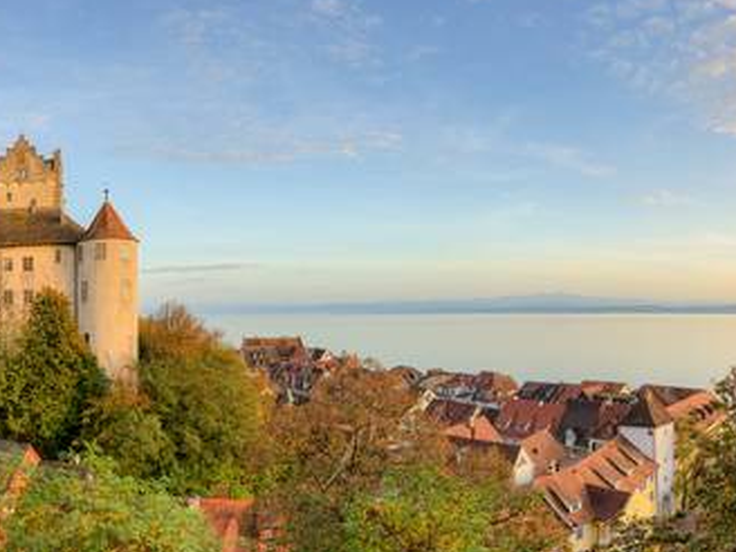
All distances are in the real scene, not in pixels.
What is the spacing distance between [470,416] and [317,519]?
153ft

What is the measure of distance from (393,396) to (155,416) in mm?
10227

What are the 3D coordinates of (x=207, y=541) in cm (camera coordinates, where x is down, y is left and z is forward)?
(346, 208, 1054)

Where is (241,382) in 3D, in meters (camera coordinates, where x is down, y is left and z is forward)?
(4.79, 5.71, 36.83)

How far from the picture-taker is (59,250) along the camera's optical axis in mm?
40147

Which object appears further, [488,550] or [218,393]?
[218,393]

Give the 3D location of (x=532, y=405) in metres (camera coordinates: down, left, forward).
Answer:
(9.82, -12.34, 64.20)

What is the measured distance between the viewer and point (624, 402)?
61177mm

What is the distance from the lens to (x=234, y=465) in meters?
35.6

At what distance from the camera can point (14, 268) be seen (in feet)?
131

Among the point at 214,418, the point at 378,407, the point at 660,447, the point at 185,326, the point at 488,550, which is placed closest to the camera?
the point at 488,550

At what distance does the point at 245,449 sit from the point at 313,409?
6.10 metres

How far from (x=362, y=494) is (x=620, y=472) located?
3277 centimetres

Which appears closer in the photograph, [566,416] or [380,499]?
[380,499]

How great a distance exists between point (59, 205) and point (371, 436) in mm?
27181

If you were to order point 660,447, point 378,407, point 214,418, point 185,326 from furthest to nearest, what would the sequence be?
point 660,447, point 185,326, point 214,418, point 378,407

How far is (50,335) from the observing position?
114 ft

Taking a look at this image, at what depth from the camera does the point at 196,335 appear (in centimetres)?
4198

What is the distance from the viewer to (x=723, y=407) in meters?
13.0

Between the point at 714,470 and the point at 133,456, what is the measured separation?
23872 millimetres

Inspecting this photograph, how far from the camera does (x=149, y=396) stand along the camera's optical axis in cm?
3545

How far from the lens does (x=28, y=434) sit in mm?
33610
